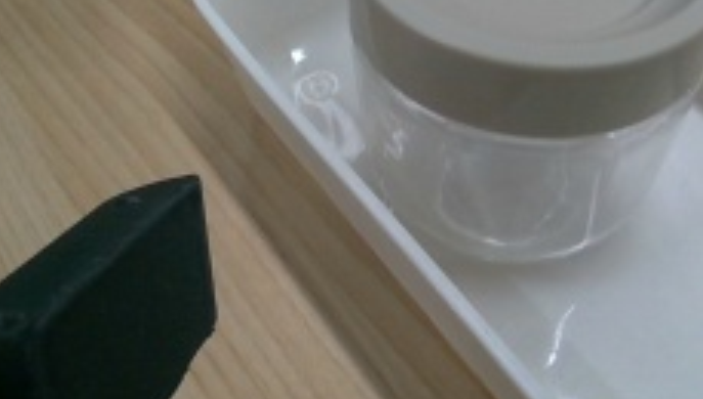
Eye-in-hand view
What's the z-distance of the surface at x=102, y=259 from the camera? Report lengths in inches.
2.9
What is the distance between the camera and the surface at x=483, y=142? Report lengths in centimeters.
12.6
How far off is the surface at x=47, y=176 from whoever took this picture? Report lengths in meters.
0.223
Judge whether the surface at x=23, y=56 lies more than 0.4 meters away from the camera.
No
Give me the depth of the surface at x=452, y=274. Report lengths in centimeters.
18.4
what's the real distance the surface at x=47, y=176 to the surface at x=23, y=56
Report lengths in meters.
0.057
